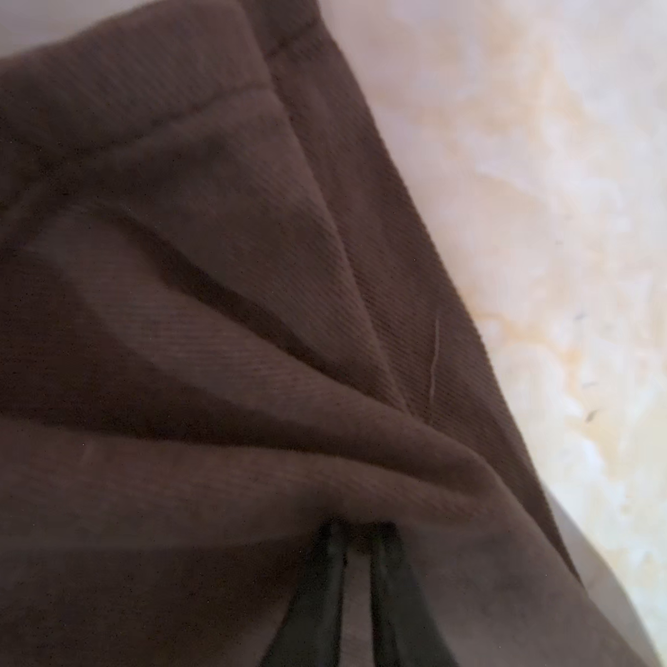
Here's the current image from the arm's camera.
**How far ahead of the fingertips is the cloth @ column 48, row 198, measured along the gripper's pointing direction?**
About 1.0 cm.

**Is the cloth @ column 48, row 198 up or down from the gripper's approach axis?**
Up.

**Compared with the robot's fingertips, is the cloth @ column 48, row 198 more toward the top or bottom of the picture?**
Top.

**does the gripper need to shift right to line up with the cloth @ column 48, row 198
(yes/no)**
No.

